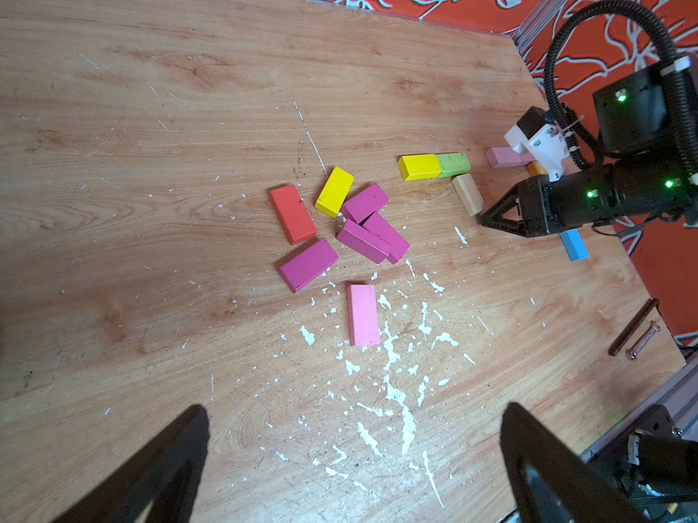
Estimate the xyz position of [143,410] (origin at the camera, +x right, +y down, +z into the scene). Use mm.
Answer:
(-164, 111, 240)

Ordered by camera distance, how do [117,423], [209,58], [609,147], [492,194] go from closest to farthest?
[117,423], [609,147], [209,58], [492,194]

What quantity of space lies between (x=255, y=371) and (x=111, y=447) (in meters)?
0.11

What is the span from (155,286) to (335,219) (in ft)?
0.64

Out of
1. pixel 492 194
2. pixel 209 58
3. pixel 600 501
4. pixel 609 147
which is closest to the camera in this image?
pixel 600 501

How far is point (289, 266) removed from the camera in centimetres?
30.3

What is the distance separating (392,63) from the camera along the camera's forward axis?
48.4 cm

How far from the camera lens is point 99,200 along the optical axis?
0.28 m

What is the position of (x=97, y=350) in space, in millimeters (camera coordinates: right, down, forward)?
(-203, 67, 242)

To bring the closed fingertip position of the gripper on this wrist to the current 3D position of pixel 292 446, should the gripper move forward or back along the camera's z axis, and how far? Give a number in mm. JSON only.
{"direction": "forward", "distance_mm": 169}

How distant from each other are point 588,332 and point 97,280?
23.95 inches

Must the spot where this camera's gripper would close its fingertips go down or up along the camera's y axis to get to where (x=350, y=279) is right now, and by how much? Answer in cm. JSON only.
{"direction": "up", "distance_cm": 2.9}

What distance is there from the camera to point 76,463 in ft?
0.72

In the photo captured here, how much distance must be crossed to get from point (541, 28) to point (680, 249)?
542 mm

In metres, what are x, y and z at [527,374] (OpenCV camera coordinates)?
(0.229, 0.135, 0.375)

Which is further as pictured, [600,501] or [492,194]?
[492,194]

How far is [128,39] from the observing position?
336 millimetres

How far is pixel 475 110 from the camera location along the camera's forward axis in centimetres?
52.1

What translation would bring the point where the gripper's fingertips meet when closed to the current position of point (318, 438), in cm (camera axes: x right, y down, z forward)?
(-3.0, 10.5, 17.8)

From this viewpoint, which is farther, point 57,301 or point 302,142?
point 302,142

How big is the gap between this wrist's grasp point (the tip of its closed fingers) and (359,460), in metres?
0.22

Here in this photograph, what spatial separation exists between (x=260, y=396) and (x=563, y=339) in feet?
1.35

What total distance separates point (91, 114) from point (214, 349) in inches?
10.09

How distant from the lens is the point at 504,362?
1.211 ft

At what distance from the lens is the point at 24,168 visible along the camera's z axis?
0.863 feet

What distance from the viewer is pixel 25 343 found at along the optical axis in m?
0.23
